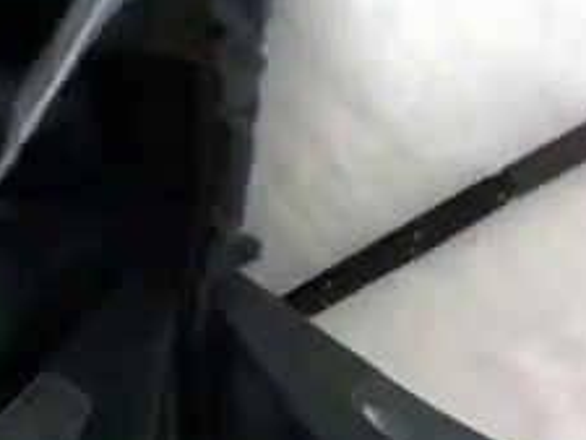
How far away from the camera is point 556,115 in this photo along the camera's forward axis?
0.156 m

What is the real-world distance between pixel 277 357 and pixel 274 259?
0.082m

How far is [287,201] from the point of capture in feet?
0.529

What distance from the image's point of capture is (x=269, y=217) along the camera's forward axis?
0.162 m

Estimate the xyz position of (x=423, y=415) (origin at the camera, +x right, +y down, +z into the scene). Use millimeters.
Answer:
(10, 15, 72)

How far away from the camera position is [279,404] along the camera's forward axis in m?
0.073

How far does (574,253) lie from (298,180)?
4.8 cm

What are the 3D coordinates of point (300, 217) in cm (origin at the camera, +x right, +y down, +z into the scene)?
(0.1, -0.1, 16.1)

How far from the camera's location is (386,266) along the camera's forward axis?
0.158 m

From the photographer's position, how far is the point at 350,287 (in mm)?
158

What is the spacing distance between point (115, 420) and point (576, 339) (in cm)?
10.8

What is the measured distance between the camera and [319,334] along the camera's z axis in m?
0.086

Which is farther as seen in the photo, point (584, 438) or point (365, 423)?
point (584, 438)

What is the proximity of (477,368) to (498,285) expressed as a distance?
0.049 feet

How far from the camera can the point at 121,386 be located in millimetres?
71

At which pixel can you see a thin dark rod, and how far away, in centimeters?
(480, 201), 15.7 centimeters
